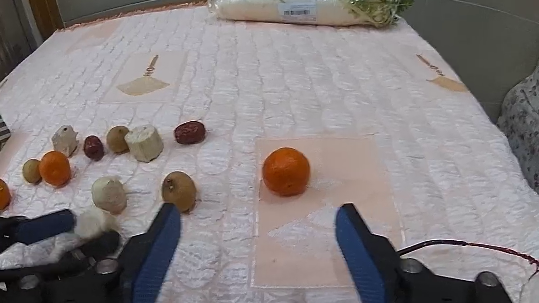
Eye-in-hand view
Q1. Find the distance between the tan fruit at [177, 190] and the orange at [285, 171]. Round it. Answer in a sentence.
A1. The distance of the tan fruit at [177, 190] from the orange at [285, 171] is about 0.08 m.

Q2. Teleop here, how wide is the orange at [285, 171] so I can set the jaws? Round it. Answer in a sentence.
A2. The physical width of the orange at [285, 171] comes out to 0.03 m.

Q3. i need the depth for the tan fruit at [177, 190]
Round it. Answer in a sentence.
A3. Along the camera's viewing axis, the tan fruit at [177, 190] is 0.19 m out.

